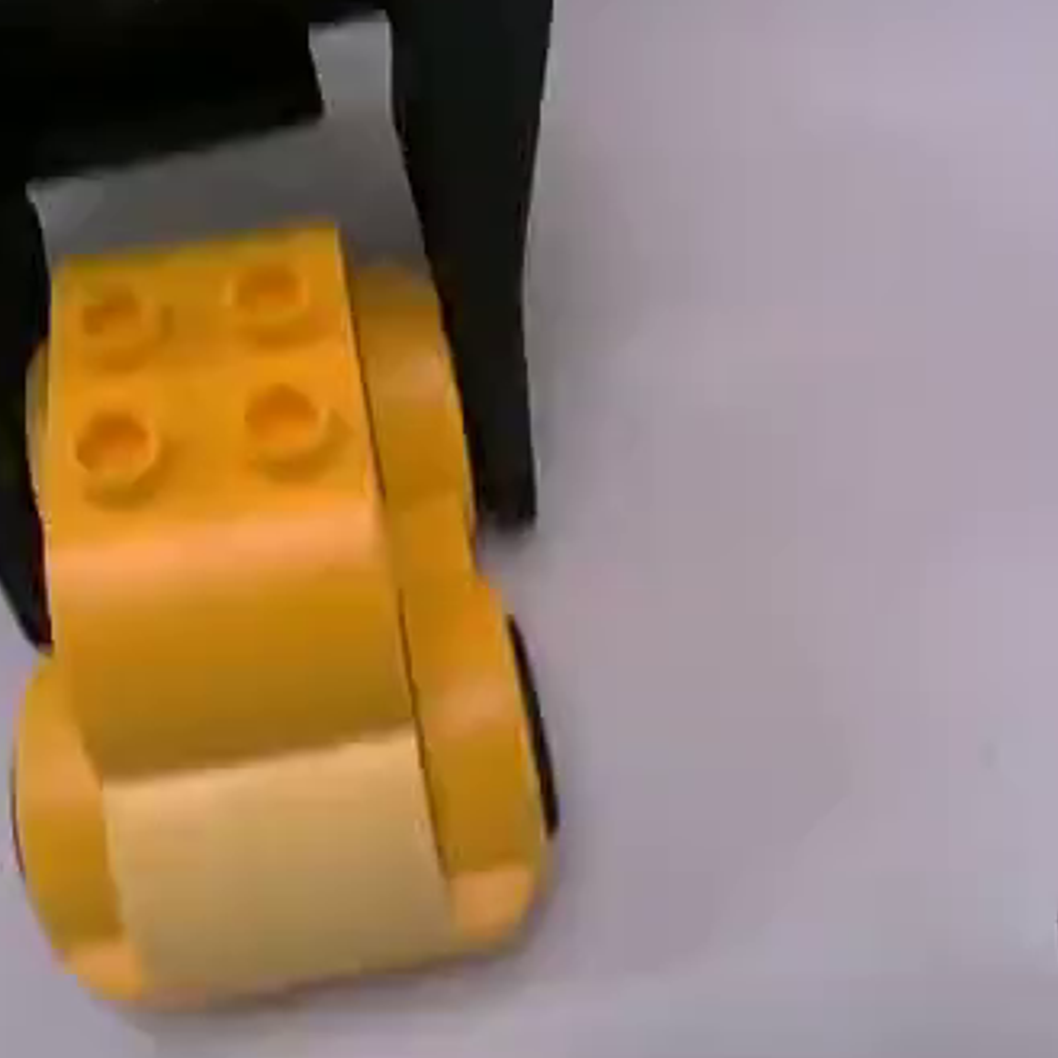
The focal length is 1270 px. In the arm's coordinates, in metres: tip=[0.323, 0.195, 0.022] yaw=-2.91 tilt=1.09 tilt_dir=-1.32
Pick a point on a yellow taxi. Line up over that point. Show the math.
Yellow taxi: pixel (233, 644)
Going straight down, the gripper lands at: (500, 1042)
Gap right in the image ≈ -0.024 m
Gap up in the image ≈ 0.027 m
Image right, in the arm's axes = (cos(yaw), sin(yaw)) = (cos(-2.91), sin(-2.91)) = (-0.973, -0.230)
Image up, in the arm's axes = (-sin(yaw), cos(yaw)) = (0.230, -0.973)
Move = gap right · image right + gap up · image up = -0.024 · (-0.973, -0.230) + 0.027 · (0.230, -0.973) = (0.030, -0.021) m
New position = tip + move = (0.323, 0.195) + (0.030, -0.021) = (0.353, 0.174) m
Length of the move = √(0.030² + (-0.021)²) = 0.037 m
Lined up to begin with (within 0.02 m)? 0.037 ≥ 0.02, so no
